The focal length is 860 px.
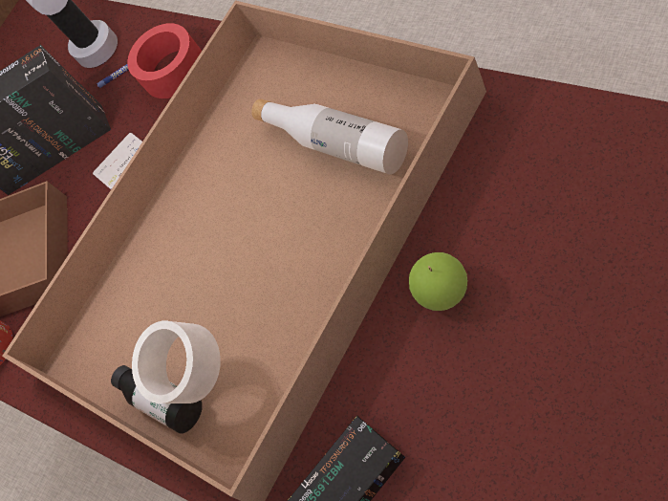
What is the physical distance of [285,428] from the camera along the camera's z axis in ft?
3.223

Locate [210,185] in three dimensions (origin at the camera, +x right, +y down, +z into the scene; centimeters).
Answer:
(-17.6, -9.3, 122.9)

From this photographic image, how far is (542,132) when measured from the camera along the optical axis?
3.539 feet

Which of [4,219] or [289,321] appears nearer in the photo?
[289,321]

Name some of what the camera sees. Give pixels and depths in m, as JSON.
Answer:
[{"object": "card", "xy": [118, 161], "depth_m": 1.317}, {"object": "bottle", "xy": [338, 134], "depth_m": 1.114}]

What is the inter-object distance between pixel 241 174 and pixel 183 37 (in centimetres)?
25.9

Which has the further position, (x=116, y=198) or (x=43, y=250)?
(x=43, y=250)

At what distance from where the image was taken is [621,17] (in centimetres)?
195.4

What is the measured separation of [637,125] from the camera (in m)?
1.036

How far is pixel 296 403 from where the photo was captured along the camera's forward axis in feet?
3.233

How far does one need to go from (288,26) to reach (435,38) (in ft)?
3.112

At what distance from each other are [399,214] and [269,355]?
0.238 metres

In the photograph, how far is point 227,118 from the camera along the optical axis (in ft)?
4.177

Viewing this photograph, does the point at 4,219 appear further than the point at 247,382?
Yes

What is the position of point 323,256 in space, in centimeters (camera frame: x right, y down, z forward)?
(-1.4, 0.8, 111.0)

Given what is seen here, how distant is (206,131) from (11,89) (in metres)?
0.280

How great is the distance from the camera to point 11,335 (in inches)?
48.49

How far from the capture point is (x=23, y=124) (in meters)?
1.277
